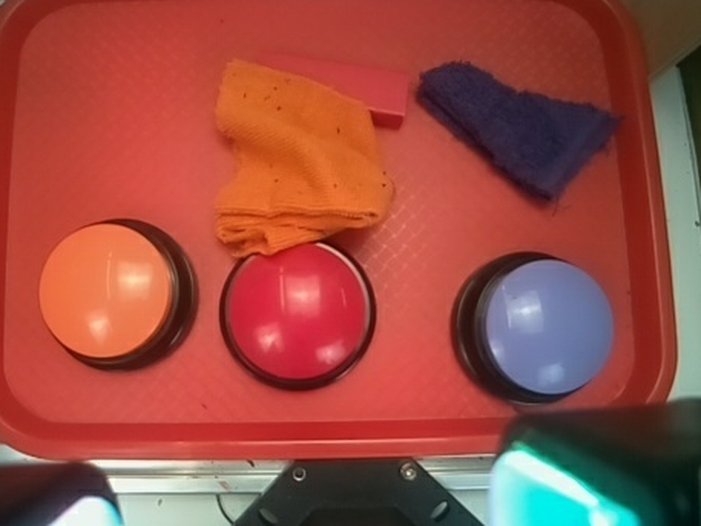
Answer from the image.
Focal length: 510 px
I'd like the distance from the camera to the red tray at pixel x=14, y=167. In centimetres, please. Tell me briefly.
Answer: Approximately 29.6 cm.
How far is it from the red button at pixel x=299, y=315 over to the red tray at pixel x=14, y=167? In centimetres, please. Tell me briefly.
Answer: About 20.4 cm.
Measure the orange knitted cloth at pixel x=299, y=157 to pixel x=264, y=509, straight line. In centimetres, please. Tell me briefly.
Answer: Around 19.0 cm.
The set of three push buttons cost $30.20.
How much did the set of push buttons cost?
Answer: The set of push buttons cost $30.20.
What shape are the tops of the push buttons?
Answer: They are round and gently domed.
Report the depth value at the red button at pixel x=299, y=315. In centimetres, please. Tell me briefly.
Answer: 25.7 cm from the camera.
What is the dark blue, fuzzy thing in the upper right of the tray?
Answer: It is a piece of towel-like cloth.
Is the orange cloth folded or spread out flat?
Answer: The orange cloth is folded and a little rumpled.
